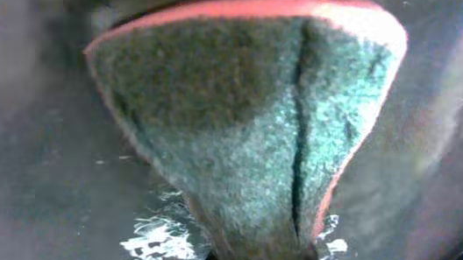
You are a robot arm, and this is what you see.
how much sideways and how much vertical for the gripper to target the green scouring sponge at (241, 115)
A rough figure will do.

Left: 3 mm, then up: 52 mm.

